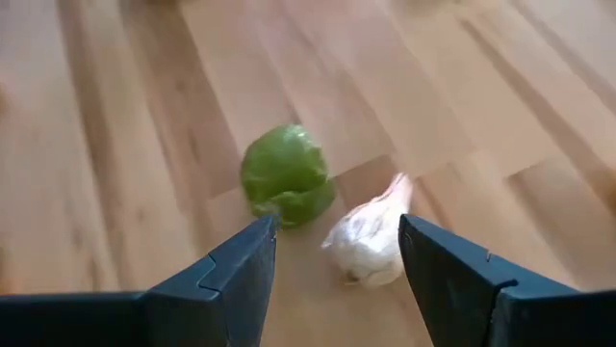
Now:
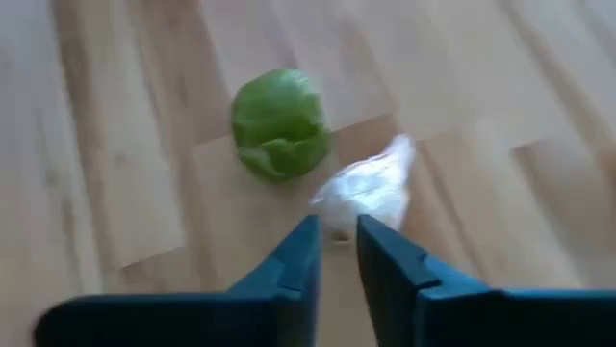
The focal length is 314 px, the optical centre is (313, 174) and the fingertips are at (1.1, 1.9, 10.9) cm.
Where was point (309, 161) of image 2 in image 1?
[316, 208]
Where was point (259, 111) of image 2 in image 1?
[267, 167]
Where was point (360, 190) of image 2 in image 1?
[365, 233]
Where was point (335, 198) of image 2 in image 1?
[342, 242]
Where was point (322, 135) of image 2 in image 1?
[327, 183]
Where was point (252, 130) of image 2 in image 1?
[262, 185]
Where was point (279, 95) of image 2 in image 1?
[285, 152]
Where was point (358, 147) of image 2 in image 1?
[360, 190]
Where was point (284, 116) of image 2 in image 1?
[290, 170]
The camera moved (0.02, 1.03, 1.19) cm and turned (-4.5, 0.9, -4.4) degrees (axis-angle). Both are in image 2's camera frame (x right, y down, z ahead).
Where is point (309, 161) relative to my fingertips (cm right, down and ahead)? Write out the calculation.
In image 1: (316, 208)
Lens distortion: small
Corrected for the turn = (316, 208) rotated by (4.5, -0.9, 4.4) degrees = (309, 183)
Disparity in y = 183 - 161 = 22 px
Pixels from centre = 183 - 174 = 9 px
Depth = (focal length · move down - pixels from centre · move ahead) / disparity = (314 · 1.03 - 9 · 1.19) / 22 = (323.42 - 10.71) / 22 = 312.71 / 22 = 14.2 cm
Right of the camera = (x - centre x) · depth / focal length = (309 - 313) · 14.2 / 314 = -0.2 cm
Down from the camera = (y - centre y) · depth / focal length = (161 - 174) · 14.2 / 314 = -0.6 cm
Offset = (right, down, depth) - fingertips = (-0.2, -0.6, 14.2) - (1.1, 1.9, 10.9) = (-1.3, -2.5, 3.3) cm
Is that point where the fingertips would close? no
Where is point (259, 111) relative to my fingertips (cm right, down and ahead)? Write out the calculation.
In image 1: (267, 167)
Lens distortion: small
Corrected for the turn = (267, 167) rotated by (4.5, -0.9, 4.4) degrees = (263, 138)
Disparity in y = 138 - 111 = 27 px
Pixels from centre = 138 - 174 = -36 px
Depth = (focal length · move down - pixels from centre · move ahead) / disparity = (314 · 1.03 - (-36) · 1.19) / 27 = (323.42 - (-42.84)) / 27 = 366.26 / 27 = 13.6 cm
Right of the camera = (x - centre x) · depth / focal length = (259 - 313) · 13.6 / 314 = -2.3 cm
Down from the camera = (y - centre y) · depth / focal length = (111 - 174) · 13.6 / 314 = -2.7 cm
Offset = (right, down, depth) - fingertips = (-2.3, -2.7, 13.6) - (1.1, 1.9, 10.9) = (-3.4, -4.6, 2.7) cm
Is that point where the fingertips would close? no
